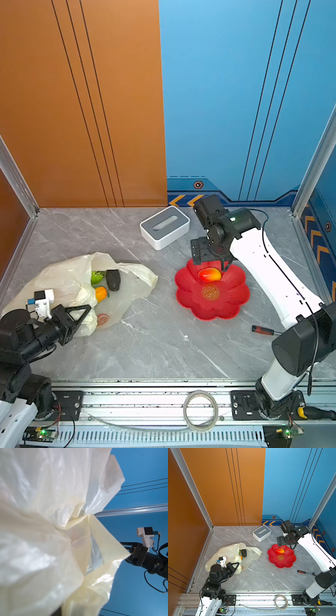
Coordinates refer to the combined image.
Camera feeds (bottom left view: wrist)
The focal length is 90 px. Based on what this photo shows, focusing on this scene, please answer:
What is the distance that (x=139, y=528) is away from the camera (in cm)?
42.2

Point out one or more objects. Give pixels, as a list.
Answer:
- bag (20, 535)

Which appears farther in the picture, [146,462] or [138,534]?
[146,462]

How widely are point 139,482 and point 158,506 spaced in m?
0.323

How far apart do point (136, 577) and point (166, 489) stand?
61.1cm

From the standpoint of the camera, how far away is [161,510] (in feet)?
3.039

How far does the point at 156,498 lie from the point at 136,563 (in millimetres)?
698

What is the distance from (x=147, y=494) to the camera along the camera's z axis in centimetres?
82.1

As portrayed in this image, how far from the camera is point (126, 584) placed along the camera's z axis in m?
0.784

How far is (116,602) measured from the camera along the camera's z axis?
0.749 metres

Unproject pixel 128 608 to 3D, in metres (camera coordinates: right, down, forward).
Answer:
(0.291, 0.488, 0.732)

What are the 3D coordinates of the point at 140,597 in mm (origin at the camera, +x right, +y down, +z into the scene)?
(371, 415, 747)

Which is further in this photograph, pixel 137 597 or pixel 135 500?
pixel 135 500

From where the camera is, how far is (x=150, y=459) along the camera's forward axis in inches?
23.55

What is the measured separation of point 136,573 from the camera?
0.801 meters

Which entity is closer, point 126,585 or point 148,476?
point 148,476

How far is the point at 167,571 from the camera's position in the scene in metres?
0.365

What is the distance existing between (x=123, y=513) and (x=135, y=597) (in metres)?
0.633
